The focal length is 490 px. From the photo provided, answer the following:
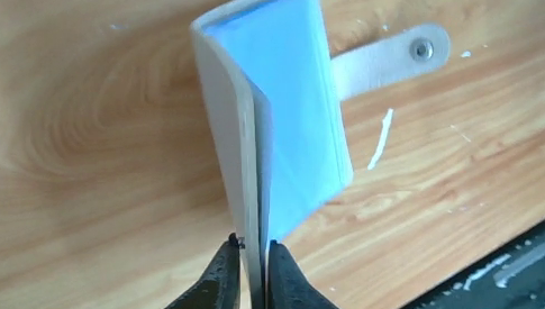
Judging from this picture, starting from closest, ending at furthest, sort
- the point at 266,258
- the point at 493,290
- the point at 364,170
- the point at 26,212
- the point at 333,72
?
the point at 266,258, the point at 26,212, the point at 333,72, the point at 364,170, the point at 493,290

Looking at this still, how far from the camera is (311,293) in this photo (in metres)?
0.10

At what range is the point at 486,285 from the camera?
0.34m

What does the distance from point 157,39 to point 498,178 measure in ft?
0.76

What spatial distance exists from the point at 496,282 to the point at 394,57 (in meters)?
0.19

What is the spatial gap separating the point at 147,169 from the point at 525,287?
30.2 cm

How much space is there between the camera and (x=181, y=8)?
0.20m

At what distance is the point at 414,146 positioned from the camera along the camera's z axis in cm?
27.4

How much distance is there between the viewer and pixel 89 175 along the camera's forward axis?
0.19m

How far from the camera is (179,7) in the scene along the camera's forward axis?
19.8 cm

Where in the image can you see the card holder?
(292, 102)

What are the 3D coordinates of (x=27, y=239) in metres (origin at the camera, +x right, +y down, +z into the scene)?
(-0.096, 0.033, 0.185)

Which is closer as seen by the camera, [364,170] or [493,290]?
[364,170]

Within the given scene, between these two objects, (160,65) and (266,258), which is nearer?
(266,258)

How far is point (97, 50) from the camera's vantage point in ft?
0.61

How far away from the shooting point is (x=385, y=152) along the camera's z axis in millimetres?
265

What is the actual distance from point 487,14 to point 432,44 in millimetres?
52

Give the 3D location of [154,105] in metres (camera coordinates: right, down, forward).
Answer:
(-0.048, -0.020, 0.200)
